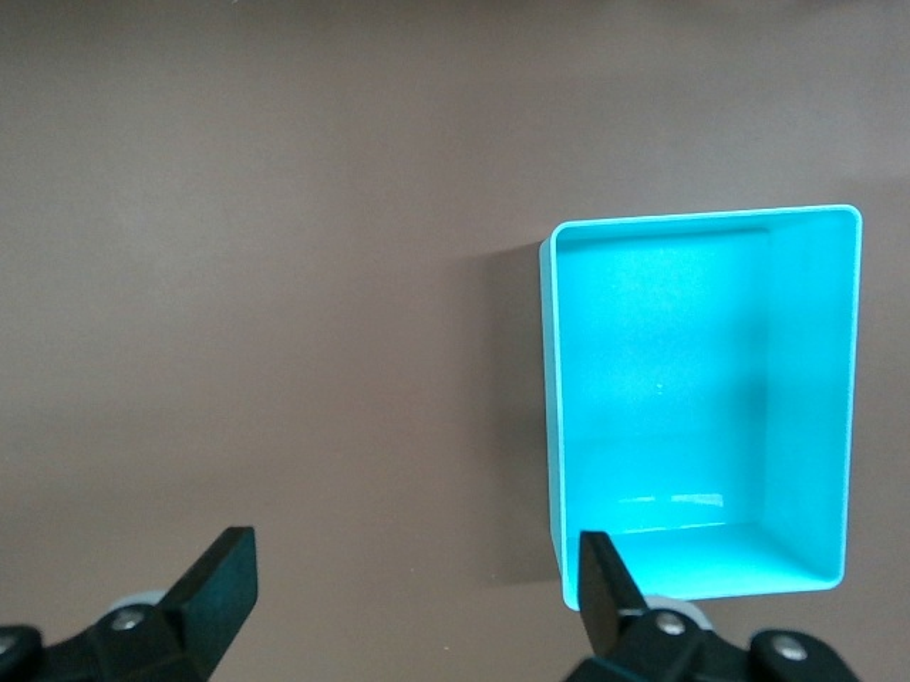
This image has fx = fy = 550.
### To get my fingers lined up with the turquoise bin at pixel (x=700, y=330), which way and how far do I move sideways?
right 0.247 m

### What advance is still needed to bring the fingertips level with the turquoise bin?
0.367 m

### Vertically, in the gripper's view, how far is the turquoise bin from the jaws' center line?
up 0.030 m

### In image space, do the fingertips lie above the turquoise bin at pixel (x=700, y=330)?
no

